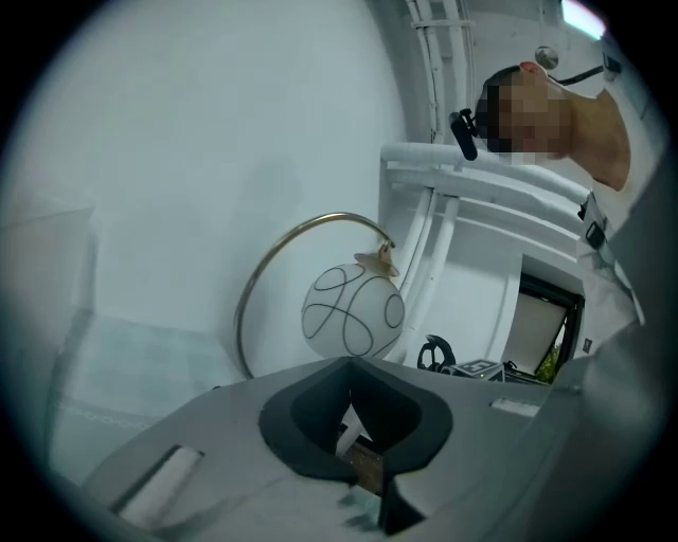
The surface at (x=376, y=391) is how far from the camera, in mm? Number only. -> 70
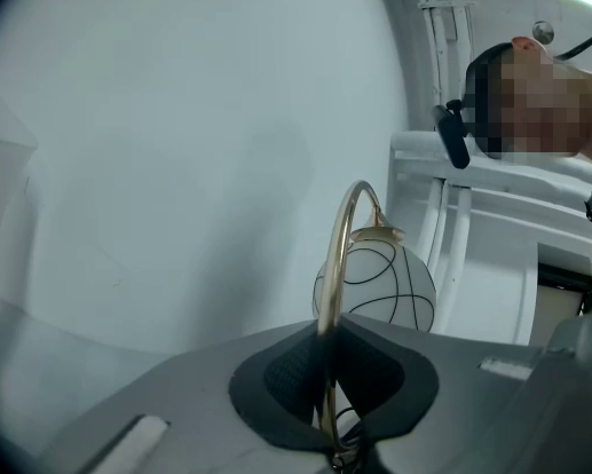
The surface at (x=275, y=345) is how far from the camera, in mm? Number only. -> 69
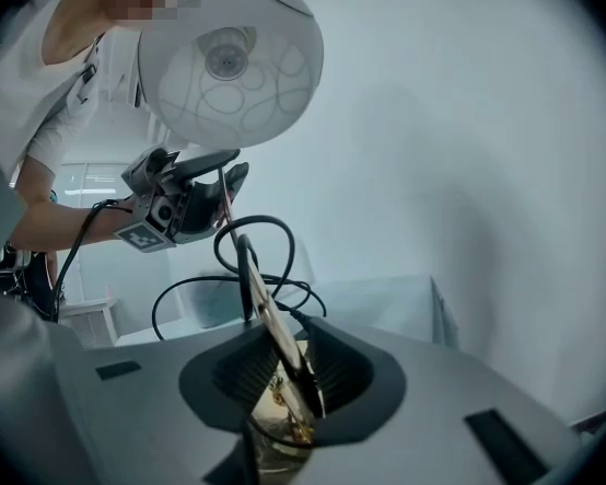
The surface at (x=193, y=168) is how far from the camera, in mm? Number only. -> 162
